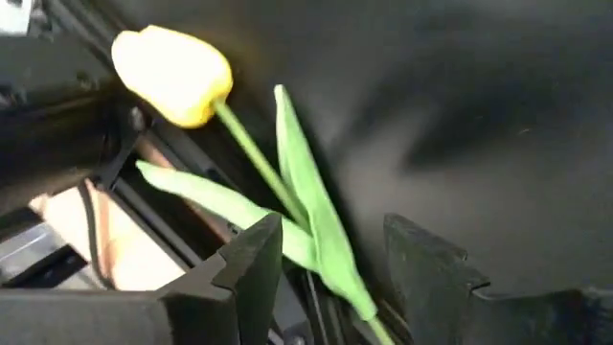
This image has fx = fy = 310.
Question: Relative to the gripper, how far over to the left or right is the yellow tulip @ (173, 75)? Reply in plain English.
Answer: For the fingers to line up with the yellow tulip @ (173, 75), the hand should shift 0.065 m to the left.

